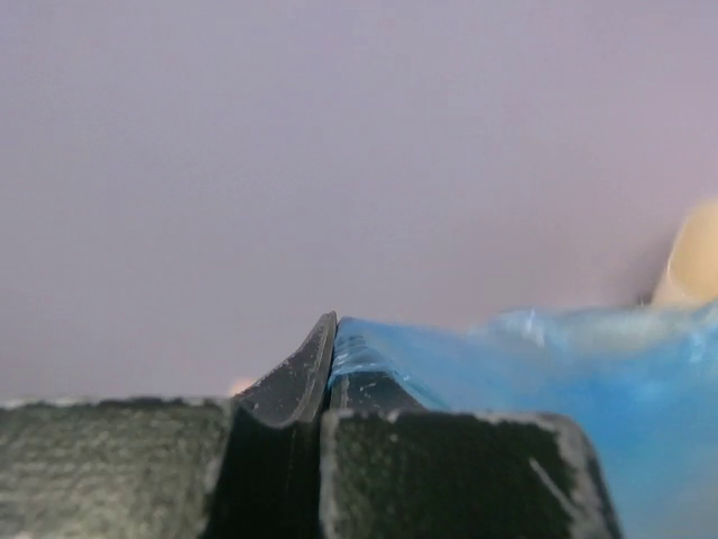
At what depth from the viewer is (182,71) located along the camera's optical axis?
0.337 meters

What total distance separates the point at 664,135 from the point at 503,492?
0.654m

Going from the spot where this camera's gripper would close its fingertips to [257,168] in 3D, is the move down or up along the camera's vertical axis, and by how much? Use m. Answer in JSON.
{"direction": "up", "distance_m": 0.112}

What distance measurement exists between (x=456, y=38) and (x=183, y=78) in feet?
0.771

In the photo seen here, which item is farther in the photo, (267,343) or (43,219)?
(267,343)

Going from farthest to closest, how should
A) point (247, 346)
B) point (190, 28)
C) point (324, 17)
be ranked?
point (247, 346) > point (324, 17) > point (190, 28)

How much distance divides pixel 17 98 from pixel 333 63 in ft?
0.776

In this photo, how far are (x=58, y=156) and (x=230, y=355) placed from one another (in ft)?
0.936

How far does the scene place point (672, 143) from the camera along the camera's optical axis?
55.0 cm

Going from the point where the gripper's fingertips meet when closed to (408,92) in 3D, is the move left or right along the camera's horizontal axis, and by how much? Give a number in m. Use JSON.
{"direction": "right", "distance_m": 0.053}

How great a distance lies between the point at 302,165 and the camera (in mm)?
415

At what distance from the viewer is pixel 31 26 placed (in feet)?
0.958

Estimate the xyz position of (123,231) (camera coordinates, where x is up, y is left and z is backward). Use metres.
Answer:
(0.036, 0.210, -0.392)

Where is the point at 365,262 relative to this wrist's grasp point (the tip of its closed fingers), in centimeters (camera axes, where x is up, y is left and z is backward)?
(3.0, -1.5, -37.0)

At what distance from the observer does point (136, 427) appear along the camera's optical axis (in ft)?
0.108

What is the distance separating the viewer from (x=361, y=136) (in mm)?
417

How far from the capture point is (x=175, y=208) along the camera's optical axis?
0.396 metres

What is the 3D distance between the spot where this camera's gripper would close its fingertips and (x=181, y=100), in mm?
286

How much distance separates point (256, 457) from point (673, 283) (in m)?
0.497

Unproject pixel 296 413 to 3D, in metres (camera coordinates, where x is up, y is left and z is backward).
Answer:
(-0.023, 0.010, -0.070)

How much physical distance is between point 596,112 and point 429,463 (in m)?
0.558

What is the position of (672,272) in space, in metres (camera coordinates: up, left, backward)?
(0.000, -0.326, -0.449)

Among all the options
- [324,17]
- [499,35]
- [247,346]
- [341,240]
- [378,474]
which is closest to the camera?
[378,474]

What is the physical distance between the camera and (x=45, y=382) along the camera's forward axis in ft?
1.508

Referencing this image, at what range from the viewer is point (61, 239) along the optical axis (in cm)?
37.6

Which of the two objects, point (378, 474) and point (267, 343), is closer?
point (378, 474)

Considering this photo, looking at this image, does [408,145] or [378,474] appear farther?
[408,145]
